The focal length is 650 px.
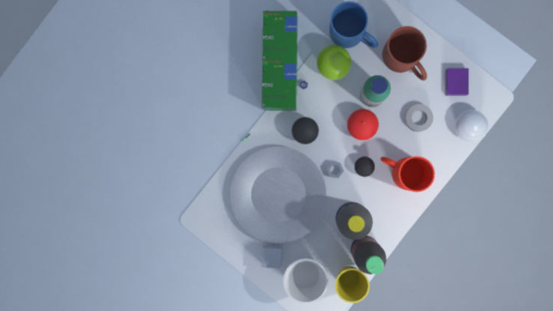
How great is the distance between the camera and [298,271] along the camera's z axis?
4.490 ft

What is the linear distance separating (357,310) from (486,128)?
3.845ft

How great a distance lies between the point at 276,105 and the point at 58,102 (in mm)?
475

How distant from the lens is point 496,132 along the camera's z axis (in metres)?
2.283

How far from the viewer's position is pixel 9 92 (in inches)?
55.81

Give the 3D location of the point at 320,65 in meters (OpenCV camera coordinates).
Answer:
(0.088, -0.184, 1.327)

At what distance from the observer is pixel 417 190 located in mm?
1273

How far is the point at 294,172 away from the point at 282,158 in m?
0.040

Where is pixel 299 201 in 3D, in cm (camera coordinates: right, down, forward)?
(4.9, 9.6, 137.2)

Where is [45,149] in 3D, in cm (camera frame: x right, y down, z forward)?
(-49.0, -1.2, 141.1)

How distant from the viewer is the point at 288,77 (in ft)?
4.310

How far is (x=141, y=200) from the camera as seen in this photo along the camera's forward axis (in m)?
1.397

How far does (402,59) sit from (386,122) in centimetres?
13.5

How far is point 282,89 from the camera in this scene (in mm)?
1314

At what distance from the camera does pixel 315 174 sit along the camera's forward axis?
136.1 centimetres

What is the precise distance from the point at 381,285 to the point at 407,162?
1.039 meters

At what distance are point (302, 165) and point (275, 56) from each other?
233mm

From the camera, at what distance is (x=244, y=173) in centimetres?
137.1
